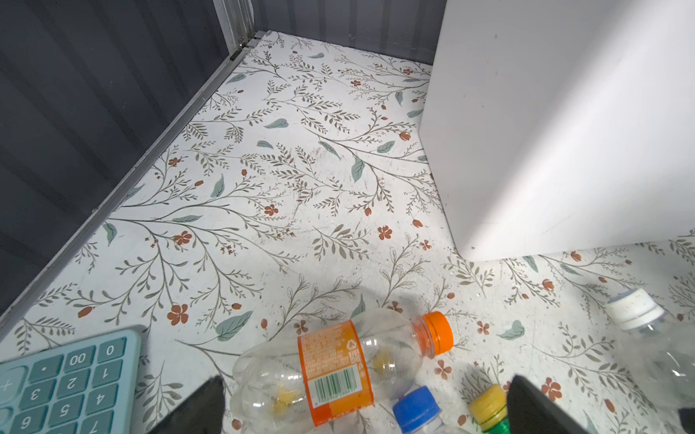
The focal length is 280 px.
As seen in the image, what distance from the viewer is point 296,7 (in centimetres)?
52.2

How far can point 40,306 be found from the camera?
0.27 meters

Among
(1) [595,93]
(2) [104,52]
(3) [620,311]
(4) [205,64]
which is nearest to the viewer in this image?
(1) [595,93]

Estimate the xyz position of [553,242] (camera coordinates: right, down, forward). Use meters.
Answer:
(0.204, 0.024, 0.268)

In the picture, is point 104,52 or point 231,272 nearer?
point 231,272

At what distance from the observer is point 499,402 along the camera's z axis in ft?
0.65

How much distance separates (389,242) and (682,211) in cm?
27.1

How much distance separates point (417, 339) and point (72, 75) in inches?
16.89

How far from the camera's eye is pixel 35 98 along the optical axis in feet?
0.99

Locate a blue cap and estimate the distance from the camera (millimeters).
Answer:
[417,410], 184 millimeters

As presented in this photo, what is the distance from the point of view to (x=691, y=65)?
124mm

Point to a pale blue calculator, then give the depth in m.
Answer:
(46,403), 0.208 m

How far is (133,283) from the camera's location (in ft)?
0.91

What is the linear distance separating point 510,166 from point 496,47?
0.260 ft

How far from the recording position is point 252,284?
0.904ft

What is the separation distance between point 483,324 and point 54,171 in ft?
1.53

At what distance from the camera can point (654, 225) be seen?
0.864 feet

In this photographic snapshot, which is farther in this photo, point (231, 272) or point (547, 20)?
point (231, 272)

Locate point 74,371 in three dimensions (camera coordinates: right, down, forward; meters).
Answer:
(-0.204, 0.109, 0.222)
